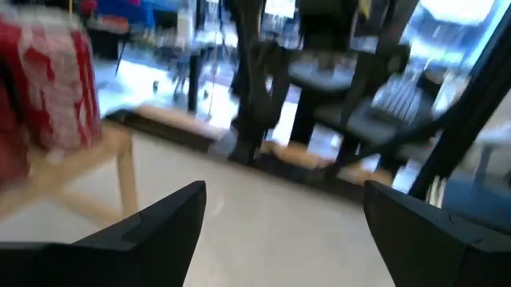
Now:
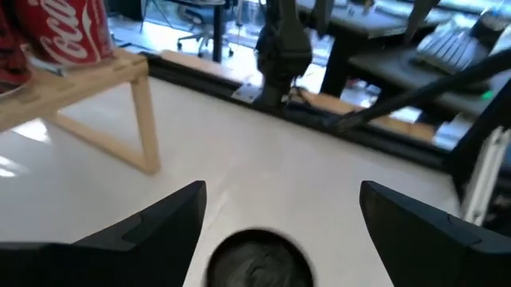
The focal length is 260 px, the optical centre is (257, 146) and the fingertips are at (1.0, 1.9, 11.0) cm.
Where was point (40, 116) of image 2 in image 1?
[36, 200]
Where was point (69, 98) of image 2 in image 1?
[63, 180]
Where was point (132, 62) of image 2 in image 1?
[119, 140]
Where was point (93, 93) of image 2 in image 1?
[83, 173]
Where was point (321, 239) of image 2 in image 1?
out of view
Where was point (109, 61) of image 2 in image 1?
[99, 143]
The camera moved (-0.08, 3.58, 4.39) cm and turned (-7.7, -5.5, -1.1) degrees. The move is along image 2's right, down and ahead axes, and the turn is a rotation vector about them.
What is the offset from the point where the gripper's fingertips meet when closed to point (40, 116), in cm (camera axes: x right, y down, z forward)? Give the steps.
In image 1: (36, 200)
Lens distortion: small
With the camera's turn undone = (36, 200) rotated by (7.7, 5.5, 1.1) degrees = (78, 158)
Parallax in y = 158 - 116 = 42 px
Pixels from centre = 158 - 146 = 12 px
Depth = (focal length · move down - pixels from centre · move ahead) / parallax = (260 · 3.58 - 12 · 4.39) / 42 = (930.8 - 52.68) / 42 = 878.12 / 42 = 20.9 cm
Right of the camera ≈ -17.8 cm
Down from the camera ≈ -2.4 cm
From the fingertips = (right, down, depth) - fingertips = (-17.8, -2.4, 20.9) - (1.0, 1.9, 11.0) = (-18.8, -4.3, 9.9) cm
Would the fingertips close on that exact spot? no
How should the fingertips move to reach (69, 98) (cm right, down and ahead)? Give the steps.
In image 1: (63, 180)
Lens distortion: small
With the camera's turn undone = (63, 180) rotated by (7.7, 5.5, 1.1) degrees = (100, 141)
Parallax in y = 141 - 98 = 43 px
Pixels from centre = 141 - 146 = -5 px
Depth = (focal length · move down - pixels from centre · move ahead) / parallax = (260 · 3.58 - (-5) · 4.39) / 43 = (930.8 - (-21.95)) / 43 = 952.75 / 43 = 22.2 cm
Right of the camera ≈ -16.3 cm
Down from the camera ≈ -4.2 cm
From the fingertips = (right, down, depth) - fingertips = (-16.3, -4.2, 22.2) - (1.0, 1.9, 11.0) = (-17.3, -6.1, 11.2) cm
Would the fingertips close on that exact spot? no
